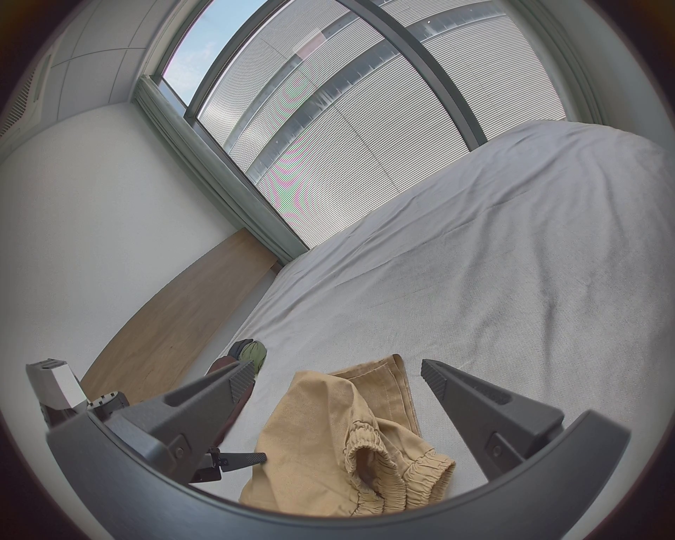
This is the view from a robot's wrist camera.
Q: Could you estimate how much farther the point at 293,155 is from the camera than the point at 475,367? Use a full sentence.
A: The difference in camera distance, the point at 293,155 minus the point at 475,367, is 93.3 cm.
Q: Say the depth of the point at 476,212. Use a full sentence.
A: Looking through the camera, the point at 476,212 is about 35.6 cm away.
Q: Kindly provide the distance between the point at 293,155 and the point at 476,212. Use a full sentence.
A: The distance from the point at 293,155 to the point at 476,212 is 115.6 cm.
